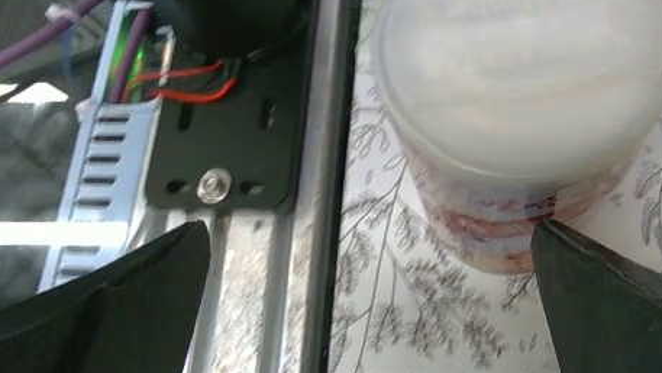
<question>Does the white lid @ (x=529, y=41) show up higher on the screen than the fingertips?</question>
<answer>Yes.</answer>
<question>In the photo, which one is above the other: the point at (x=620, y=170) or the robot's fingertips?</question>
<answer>The point at (x=620, y=170).</answer>
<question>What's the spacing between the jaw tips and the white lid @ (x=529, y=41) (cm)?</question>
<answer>About 6.3 centimetres.</answer>
